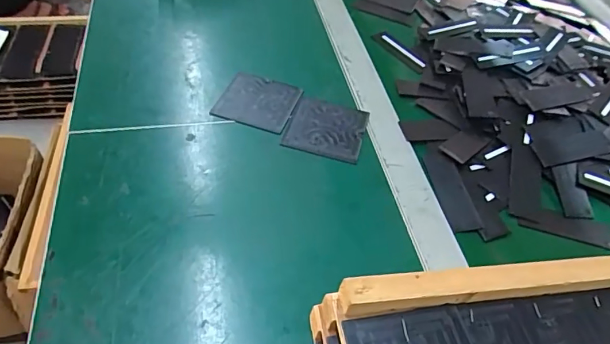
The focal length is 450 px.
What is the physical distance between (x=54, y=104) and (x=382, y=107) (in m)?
1.216

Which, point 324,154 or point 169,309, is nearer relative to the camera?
point 169,309

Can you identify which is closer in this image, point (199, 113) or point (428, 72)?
point (199, 113)

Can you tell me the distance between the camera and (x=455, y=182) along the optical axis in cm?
44.0

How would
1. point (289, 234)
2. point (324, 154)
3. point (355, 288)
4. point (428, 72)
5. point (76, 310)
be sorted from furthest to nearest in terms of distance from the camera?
point (428, 72) > point (324, 154) > point (289, 234) > point (76, 310) > point (355, 288)

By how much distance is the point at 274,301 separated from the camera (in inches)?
13.66

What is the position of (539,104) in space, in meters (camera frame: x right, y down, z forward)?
(0.268, -0.077, 0.512)

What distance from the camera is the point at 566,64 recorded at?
22.19 inches

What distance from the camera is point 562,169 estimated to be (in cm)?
46.5

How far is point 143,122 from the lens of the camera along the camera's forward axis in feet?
1.506

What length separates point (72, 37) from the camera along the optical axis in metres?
1.407

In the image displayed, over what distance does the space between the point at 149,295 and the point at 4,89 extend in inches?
50.22

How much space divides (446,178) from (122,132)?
0.326 metres

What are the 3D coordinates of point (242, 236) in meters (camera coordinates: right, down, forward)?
(-0.053, 0.055, 0.381)

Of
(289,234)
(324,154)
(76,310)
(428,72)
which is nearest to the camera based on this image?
(76,310)

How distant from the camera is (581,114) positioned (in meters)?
0.509

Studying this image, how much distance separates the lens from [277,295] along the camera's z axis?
0.350m

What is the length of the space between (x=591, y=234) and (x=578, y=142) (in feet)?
0.356

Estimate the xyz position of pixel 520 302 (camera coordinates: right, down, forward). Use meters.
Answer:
(0.151, 0.091, 0.314)

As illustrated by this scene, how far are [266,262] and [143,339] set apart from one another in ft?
0.350

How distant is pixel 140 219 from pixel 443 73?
39.6 cm

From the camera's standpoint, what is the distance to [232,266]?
0.364m
